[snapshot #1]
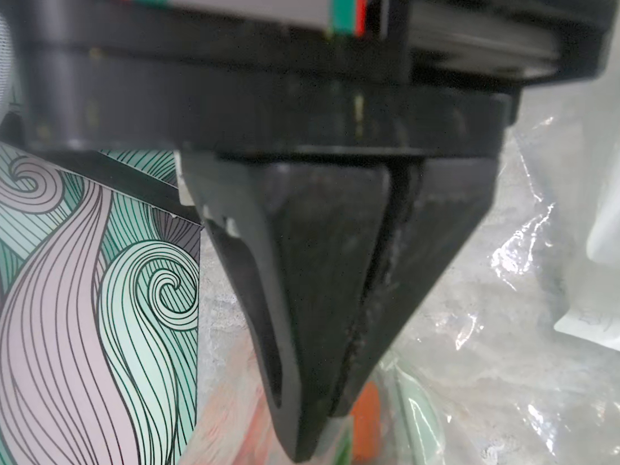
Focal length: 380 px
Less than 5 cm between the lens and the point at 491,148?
no
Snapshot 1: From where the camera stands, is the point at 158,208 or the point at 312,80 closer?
the point at 312,80
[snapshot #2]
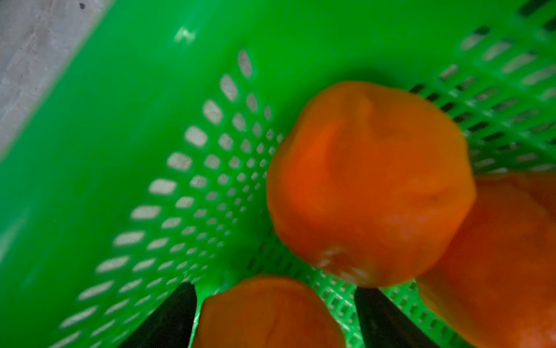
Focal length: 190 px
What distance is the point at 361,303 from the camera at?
about 8.6 cm
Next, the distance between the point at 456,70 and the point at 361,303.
about 9.2 cm
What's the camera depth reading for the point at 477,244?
about 6.9 cm
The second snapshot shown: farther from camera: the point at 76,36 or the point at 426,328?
the point at 76,36
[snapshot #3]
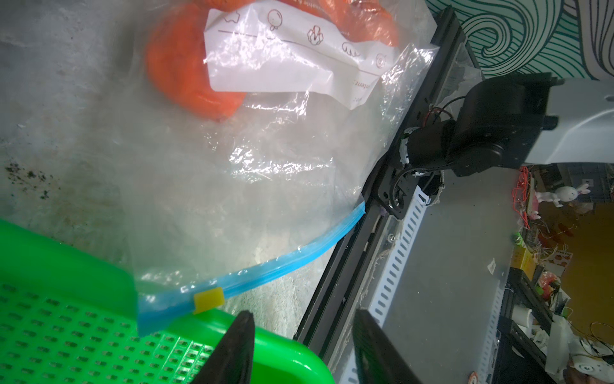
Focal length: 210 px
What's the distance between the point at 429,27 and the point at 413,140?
about 22.8 cm
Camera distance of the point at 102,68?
about 16.6 cm
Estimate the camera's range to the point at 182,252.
about 19.1 cm
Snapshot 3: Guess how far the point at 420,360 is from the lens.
about 34.3 cm
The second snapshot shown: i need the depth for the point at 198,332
about 8.3 cm
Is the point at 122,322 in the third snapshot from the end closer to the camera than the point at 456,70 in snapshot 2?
no
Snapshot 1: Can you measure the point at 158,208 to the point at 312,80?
about 63.5 cm
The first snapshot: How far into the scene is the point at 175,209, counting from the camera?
about 65.0 cm
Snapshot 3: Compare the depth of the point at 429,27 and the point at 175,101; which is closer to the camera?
the point at 175,101
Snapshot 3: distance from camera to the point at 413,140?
about 30.0 cm
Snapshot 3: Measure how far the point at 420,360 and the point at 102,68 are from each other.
about 51.2 cm
